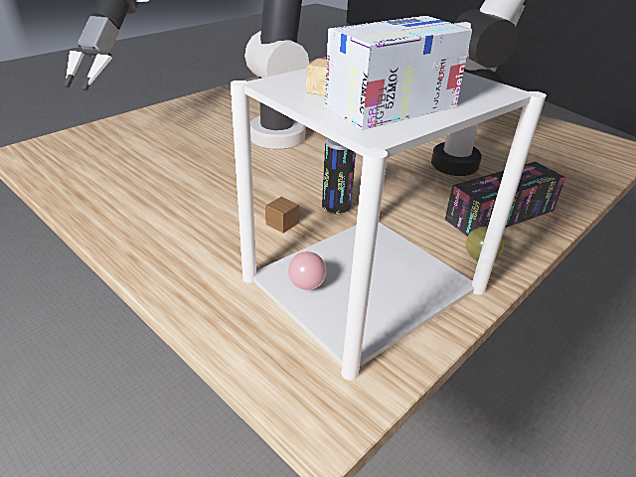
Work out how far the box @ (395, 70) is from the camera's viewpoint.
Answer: 463 mm
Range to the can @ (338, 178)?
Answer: 854 mm
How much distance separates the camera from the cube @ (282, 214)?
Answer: 824 mm
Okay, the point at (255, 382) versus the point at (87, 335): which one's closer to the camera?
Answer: the point at (255, 382)
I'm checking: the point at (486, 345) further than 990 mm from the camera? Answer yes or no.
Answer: yes
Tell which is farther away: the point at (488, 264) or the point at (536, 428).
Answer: the point at (536, 428)
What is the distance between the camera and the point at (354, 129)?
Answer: 480 mm
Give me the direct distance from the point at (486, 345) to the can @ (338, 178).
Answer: 1174 mm
